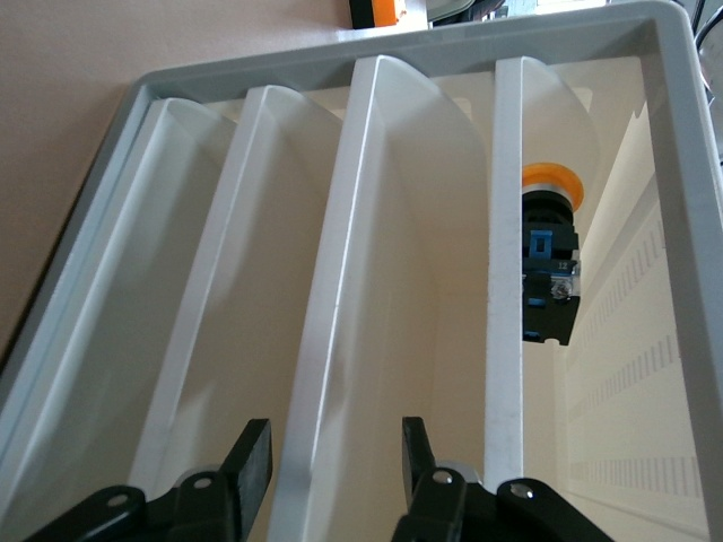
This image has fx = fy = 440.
the spot at pixel 367,283 depth estimate: 8.3 in.
the orange-capped button at 549,254 range from camera: 6.8 in.
the orange-capped button at 549,254–the spot at pixel 99,320 distance: 8.3 in.
viewer distance to the spot at pixel 548,436: 17.3 in.
depth order the spot at pixel 440,521 vs the spot at pixel 55,230 - farther: The spot at pixel 55,230.
depth at the spot at pixel 581,392: 14.8 in.
